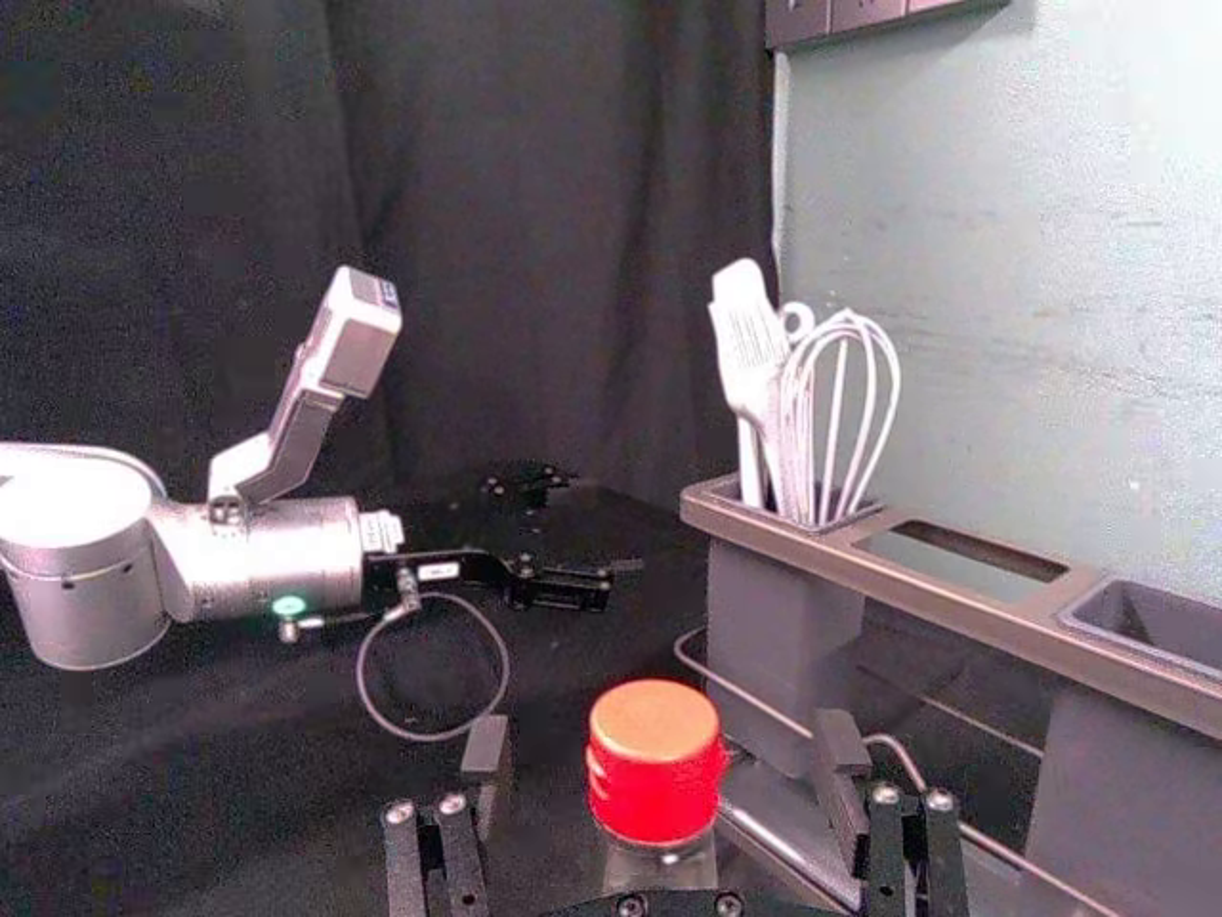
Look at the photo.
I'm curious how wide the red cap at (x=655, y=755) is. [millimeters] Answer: Just about 30 millimeters.
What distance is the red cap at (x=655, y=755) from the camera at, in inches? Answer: Somewhere near 6.0 inches.
